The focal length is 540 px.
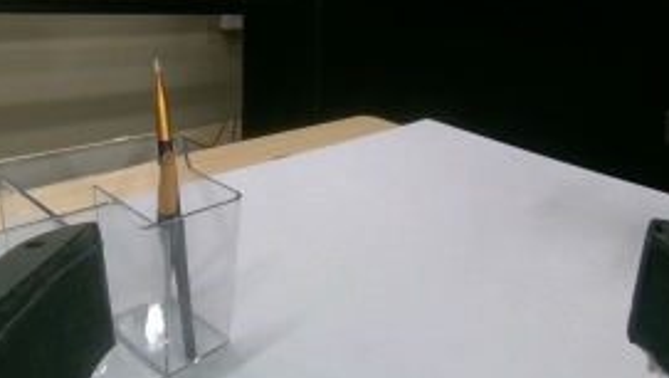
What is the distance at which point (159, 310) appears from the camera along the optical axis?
228 mm

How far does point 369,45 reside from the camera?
5.136 feet

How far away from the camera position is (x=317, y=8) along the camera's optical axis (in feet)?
5.069

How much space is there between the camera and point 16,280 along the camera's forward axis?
6.9cm

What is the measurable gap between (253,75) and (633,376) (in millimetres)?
1318

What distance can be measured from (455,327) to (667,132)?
9.87 inches

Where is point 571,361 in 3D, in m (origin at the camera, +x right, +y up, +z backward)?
(0.136, -0.099, -0.307)

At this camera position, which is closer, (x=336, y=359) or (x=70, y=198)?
(x=70, y=198)

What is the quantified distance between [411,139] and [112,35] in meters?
1.205

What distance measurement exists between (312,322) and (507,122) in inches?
45.22

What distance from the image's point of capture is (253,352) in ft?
0.907

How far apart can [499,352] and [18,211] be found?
256 millimetres

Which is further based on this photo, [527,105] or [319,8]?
[319,8]

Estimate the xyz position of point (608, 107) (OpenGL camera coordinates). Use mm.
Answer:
(595, 177, -1186)

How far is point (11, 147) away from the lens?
55.17 inches

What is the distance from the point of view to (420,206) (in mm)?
483

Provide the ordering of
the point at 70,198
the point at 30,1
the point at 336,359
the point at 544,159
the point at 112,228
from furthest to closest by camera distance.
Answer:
the point at 30,1, the point at 544,159, the point at 336,359, the point at 70,198, the point at 112,228

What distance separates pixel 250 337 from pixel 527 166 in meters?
0.442

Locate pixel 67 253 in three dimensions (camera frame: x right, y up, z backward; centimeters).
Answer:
(-4.0, -1.0, -7.9)

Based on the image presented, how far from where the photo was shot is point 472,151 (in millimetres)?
649

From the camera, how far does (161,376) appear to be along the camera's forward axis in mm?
246

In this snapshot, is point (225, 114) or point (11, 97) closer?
point (11, 97)

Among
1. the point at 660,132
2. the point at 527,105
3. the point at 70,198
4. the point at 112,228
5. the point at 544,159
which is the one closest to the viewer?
the point at 112,228
